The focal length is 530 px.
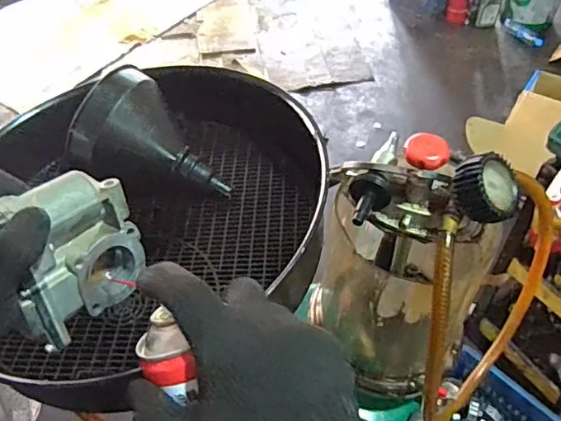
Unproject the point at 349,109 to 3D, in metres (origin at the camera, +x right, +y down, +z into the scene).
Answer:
(0.351, -0.518, 2.747)

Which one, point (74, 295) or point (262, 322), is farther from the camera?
point (74, 295)

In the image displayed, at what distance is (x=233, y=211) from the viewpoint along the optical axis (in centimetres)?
62.2

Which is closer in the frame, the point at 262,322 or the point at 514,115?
the point at 262,322

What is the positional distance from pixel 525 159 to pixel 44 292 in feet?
7.063

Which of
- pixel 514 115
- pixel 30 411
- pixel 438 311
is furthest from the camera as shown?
pixel 514 115

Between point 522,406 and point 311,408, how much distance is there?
139.5 cm

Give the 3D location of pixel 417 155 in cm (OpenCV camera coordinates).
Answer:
(14.5, -5.8, 57.4)

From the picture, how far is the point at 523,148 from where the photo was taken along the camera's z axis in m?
2.215

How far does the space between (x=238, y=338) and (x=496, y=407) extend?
1.430 meters

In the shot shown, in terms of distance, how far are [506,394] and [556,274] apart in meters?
0.351

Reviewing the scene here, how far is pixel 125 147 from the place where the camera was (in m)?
0.586

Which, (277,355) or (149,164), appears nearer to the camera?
(277,355)

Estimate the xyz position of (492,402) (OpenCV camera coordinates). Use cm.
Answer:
(58.4, 52.8, 149.8)

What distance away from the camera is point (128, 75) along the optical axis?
0.598m

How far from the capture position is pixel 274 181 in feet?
2.116

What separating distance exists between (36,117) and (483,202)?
1.808ft

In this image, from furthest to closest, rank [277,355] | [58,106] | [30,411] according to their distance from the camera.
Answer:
[30,411]
[58,106]
[277,355]

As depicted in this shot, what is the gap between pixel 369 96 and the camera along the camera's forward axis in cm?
281.4

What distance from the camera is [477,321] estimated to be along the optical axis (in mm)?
1653

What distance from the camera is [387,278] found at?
0.620 metres

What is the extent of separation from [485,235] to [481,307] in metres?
1.107

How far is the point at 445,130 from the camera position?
2537mm
